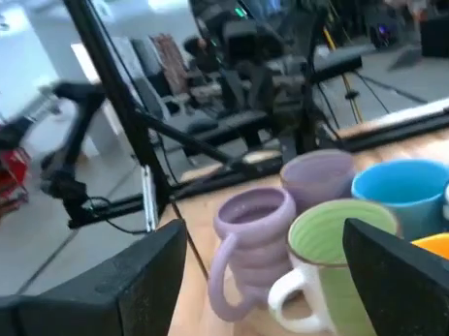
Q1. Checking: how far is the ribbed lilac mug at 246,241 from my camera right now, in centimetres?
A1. 30.1 centimetres

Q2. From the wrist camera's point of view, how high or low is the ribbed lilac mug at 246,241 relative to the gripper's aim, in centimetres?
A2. 10.8 centimetres down

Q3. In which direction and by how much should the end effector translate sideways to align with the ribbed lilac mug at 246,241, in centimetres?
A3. 0.4 centimetres left

